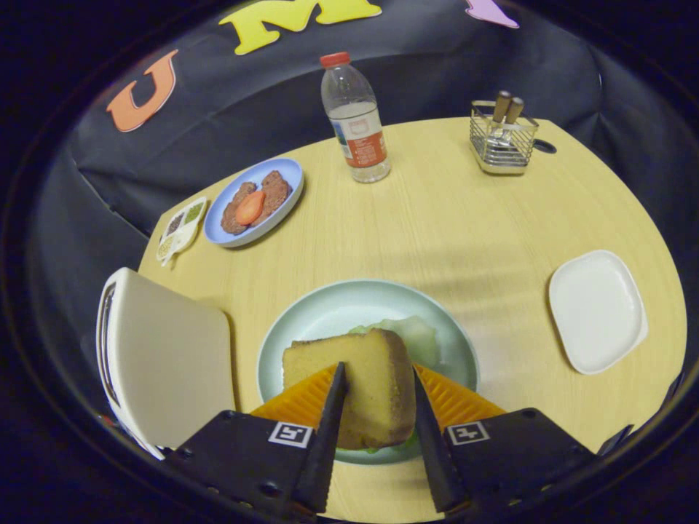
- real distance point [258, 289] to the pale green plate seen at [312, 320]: 105 mm
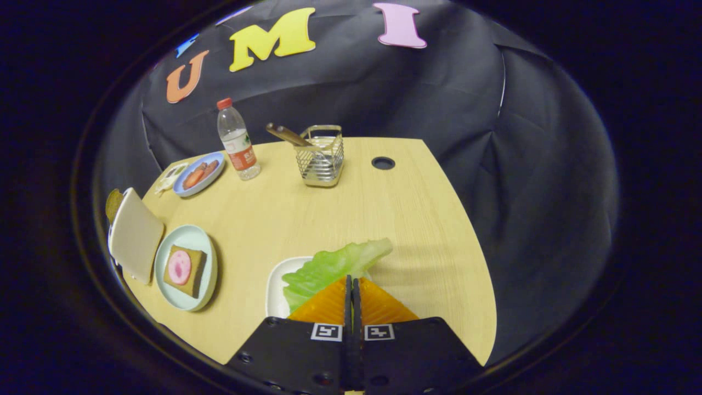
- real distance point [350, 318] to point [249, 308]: 190 mm
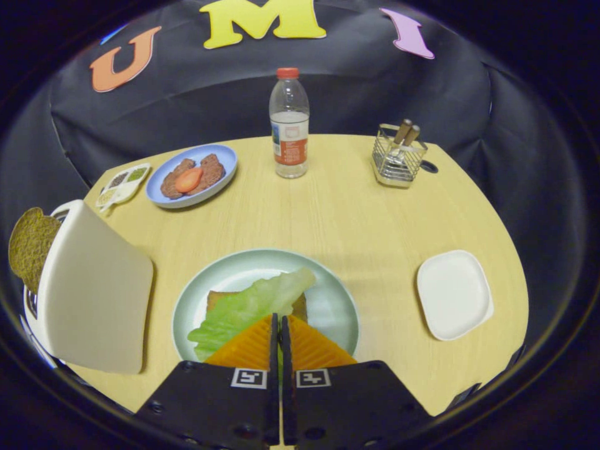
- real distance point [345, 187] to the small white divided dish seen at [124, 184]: 517 mm
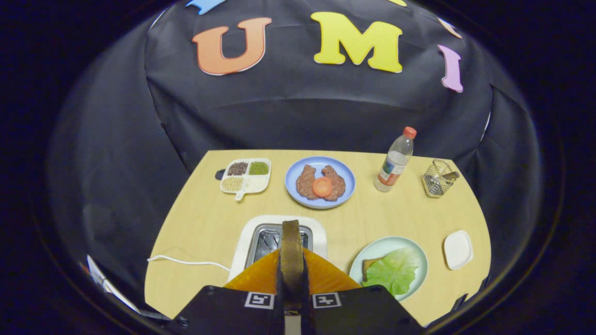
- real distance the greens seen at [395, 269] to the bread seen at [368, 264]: 69 mm
